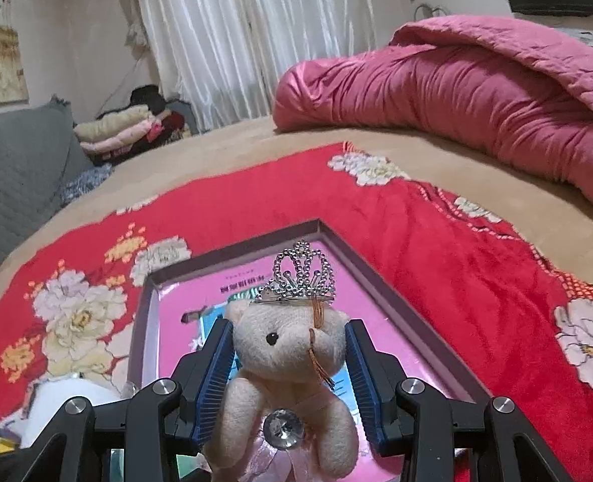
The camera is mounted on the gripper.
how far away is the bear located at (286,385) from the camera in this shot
10.8 centimeters.
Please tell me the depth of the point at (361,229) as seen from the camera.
39.7 centimeters.
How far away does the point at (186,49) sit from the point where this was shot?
221.9 centimeters.
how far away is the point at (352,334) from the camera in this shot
10.9 centimeters.
